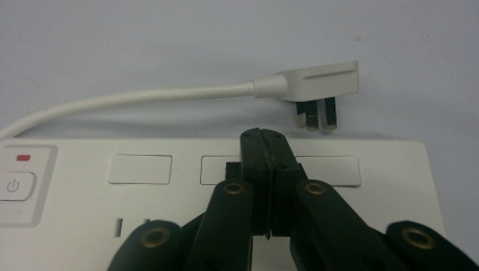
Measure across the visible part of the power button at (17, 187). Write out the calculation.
Physical span: about 1.3 cm
Edges: (17, 173), (17, 200)
Span in pixels = 200 - 173 = 27 px
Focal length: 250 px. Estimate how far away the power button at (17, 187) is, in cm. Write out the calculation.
Distance from the camera = focal length * physical span / span in pixels = 250 * 1.3 / 27 = 12.0 cm
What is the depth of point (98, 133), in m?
0.151
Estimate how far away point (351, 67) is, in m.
0.119
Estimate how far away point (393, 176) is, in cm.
11.3
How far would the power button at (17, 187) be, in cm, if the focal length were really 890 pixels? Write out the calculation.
Distance from the camera = focal length * physical span / span in pixels = 890 * 1.3 / 27 = 42.9 cm
